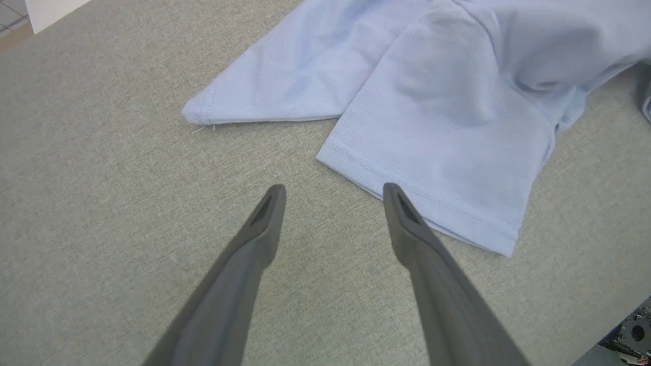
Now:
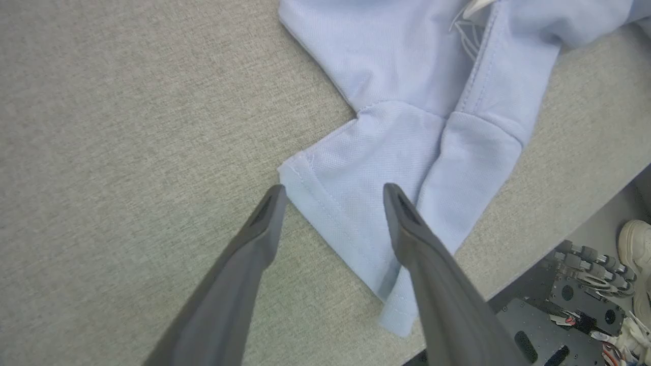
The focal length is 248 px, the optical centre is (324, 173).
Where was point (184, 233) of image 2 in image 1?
[314, 347]
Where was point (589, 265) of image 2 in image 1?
out of view
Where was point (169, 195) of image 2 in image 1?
[301, 319]
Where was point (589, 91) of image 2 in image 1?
out of view
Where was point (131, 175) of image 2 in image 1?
[271, 305]
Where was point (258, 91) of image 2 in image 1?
[362, 227]
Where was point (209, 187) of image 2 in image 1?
[331, 310]
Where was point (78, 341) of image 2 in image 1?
out of view
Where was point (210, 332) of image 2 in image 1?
on the gripper
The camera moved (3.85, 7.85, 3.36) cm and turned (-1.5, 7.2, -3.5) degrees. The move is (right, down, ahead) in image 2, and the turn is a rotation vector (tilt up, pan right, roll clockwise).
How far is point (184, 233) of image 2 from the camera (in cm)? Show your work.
Same point in image 1: (314, 347)
Lens distortion: small
With the camera's turn undone = (314, 347) rotated by (1.5, -7.2, 3.5) degrees = (272, 338)
Parallax in y = 338 - 233 = 105 px
Pixels from centre = 338 - 173 = 165 px
Depth = (focal length × move down - pixels from centre × move ahead) / parallax = (248 × 7.85 - 165 × 3.36) / 105 = (1946.8 - 554.4) / 105 = 1392.4 / 105 = 13.3 cm
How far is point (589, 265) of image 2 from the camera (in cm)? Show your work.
Same point in image 1: out of view, so can't triangulate
Depth ≈ 37.1 cm
